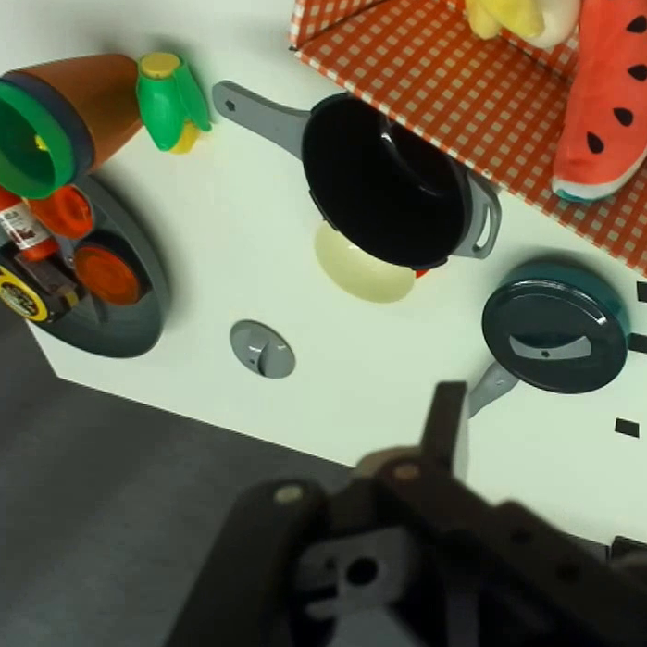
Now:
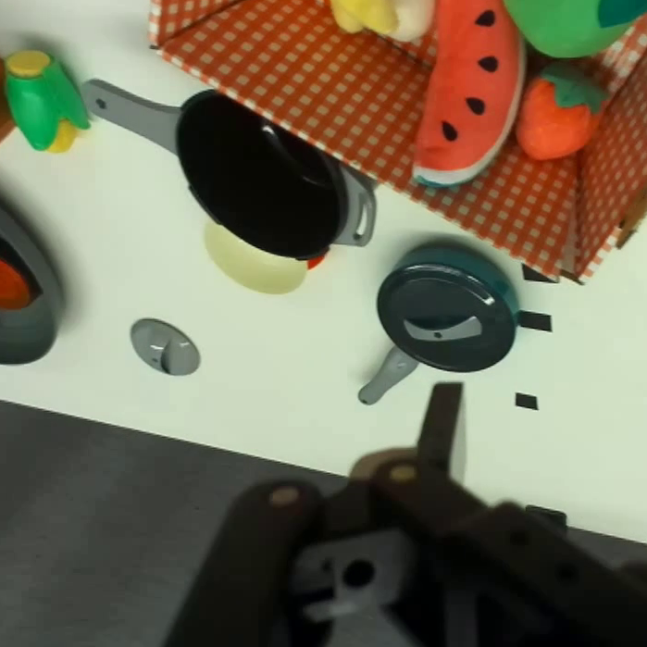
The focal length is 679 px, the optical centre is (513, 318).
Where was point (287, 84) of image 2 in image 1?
[420, 89]
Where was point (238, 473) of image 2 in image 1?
[311, 476]
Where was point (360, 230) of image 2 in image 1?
[480, 242]
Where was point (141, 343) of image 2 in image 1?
[239, 344]
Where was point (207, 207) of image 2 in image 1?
[325, 212]
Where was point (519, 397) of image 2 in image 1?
[620, 423]
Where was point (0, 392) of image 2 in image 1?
[101, 384]
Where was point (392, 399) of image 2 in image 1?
[487, 415]
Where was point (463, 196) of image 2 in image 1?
[595, 211]
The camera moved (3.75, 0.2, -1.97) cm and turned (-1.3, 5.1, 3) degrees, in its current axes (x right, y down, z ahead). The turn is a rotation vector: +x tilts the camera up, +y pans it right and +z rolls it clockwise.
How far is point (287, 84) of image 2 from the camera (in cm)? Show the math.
Match in image 1: (420, 89)
Lens distortion: small
Corrected for the turn = (420, 89) rotated by (1.3, -5.1, -3) degrees = (344, 75)
Disparity in x = 344 - 287 = 57 px
Pixels from centre = 344 - 513 = -169 px
Depth = (focal length * move right - pixels from centre * move ahead) / disparity = (679 * 3.75 - (-169) * (-1.97)) / 57 = (2546.25 - 332.93) / 57 = 2213.32 / 57 = 38.8 cm
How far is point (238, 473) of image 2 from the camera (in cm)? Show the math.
Match in image 1: (311, 476)
Lens distortion: small
Corrected for the turn = (311, 476) rotated by (1.3, -5.1, -3) degrees = (253, 477)
Disparity in x = 253 - 238 = 15 px
Pixels from centre = 253 - 513 = -260 px
Depth = (focal length * move right - pixels from centre * move ahead) / disparity = (679 * 3.75 - (-260) * (-1.97)) / 15 = (2546.25 - 512.2) / 15 = 2034.05 / 15 = 135.6 cm
